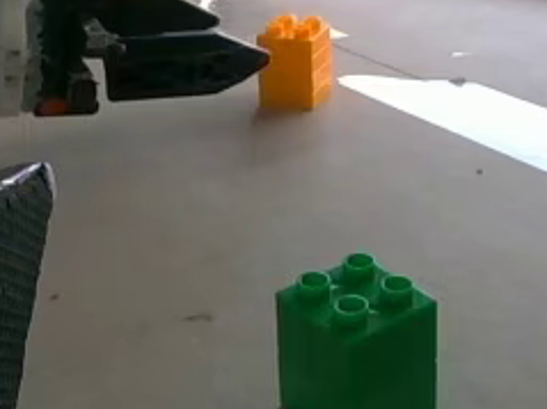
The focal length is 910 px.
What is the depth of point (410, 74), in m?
0.50
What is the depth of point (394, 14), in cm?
61.8
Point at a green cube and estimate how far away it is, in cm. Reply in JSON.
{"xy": [355, 327], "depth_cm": 22.3}
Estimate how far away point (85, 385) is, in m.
0.26
